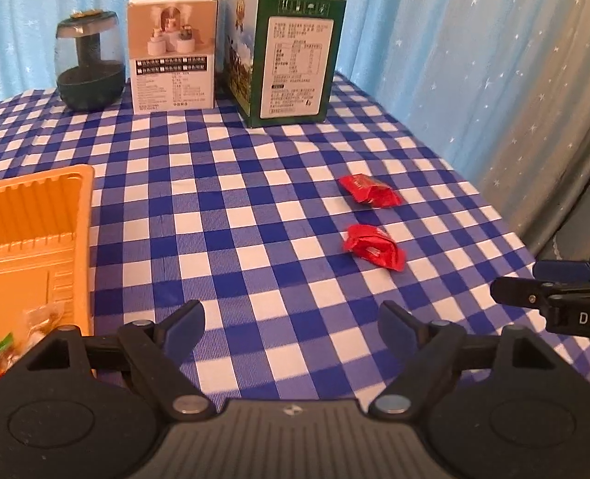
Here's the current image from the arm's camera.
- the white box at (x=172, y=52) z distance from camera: 43cm
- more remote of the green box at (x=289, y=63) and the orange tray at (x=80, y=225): The green box
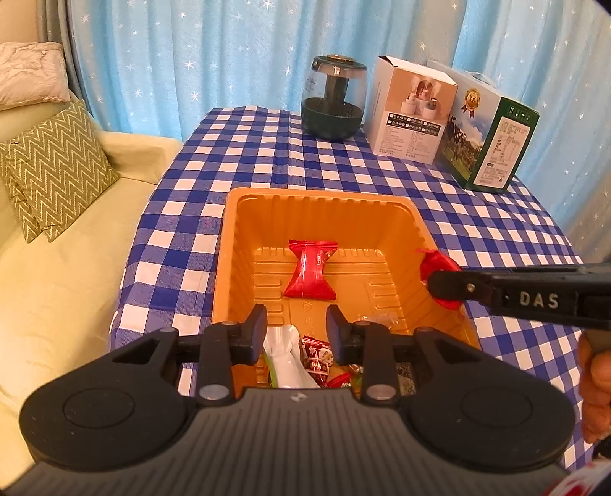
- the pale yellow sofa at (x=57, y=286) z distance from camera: 59cm
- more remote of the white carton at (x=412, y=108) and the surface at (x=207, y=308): The white carton at (x=412, y=108)
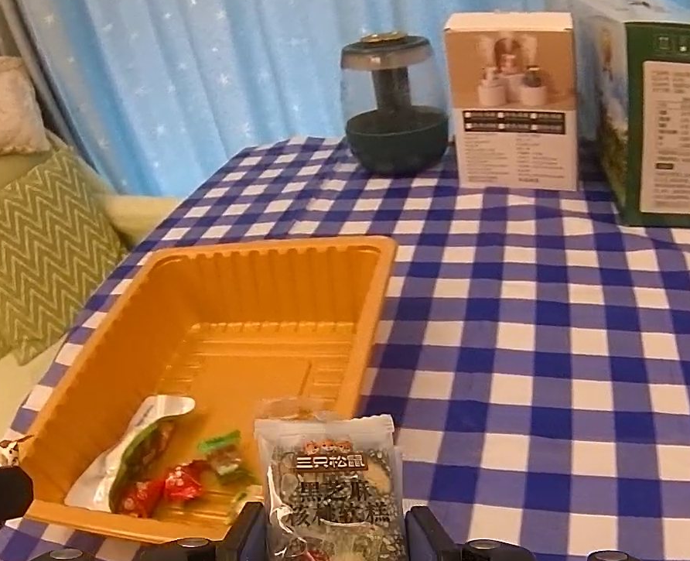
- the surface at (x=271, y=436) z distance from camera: 15cm
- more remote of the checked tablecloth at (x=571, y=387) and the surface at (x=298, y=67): The surface at (x=298, y=67)
